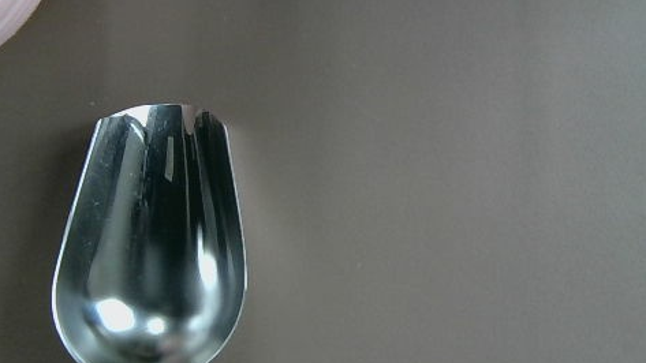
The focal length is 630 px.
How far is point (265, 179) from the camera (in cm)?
36.2
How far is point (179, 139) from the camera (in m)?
0.347
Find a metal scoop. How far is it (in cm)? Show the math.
Pixel: (149, 261)
Endpoints: (56, 265), (241, 313)
Span in pixels = sqrt((241 - 56)**2 + (313 - 265)**2) = 191 px
Real span ~ 9.8 cm
Depth = focal length * real span / span in pixels = 630 * 9.8 / 191 = 32.3 cm
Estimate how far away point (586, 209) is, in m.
0.367
